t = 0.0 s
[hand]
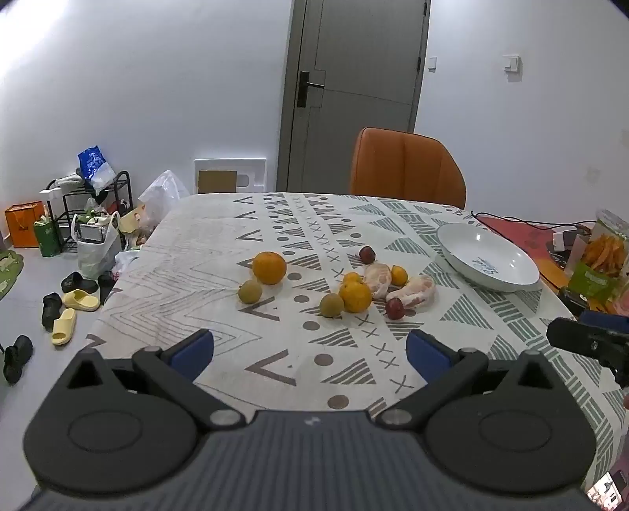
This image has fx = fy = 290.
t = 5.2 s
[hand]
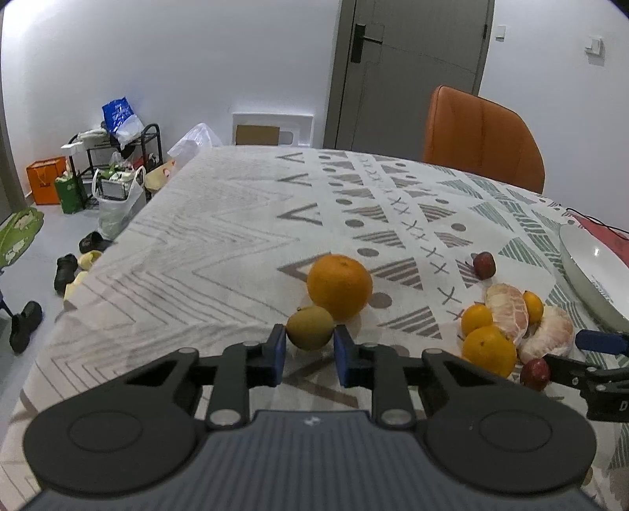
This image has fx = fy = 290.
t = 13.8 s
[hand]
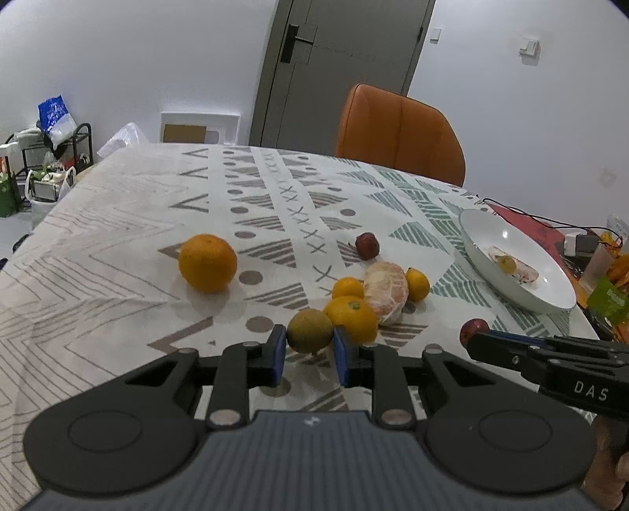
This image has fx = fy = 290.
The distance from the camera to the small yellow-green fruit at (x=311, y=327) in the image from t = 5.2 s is 5.7in.
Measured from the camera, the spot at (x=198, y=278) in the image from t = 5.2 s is 8.0in away.
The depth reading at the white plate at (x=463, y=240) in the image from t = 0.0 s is 19.8in.
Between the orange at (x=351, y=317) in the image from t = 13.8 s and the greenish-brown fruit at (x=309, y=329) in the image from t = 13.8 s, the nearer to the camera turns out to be the greenish-brown fruit.
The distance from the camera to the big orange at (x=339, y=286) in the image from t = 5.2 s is 7.0in.
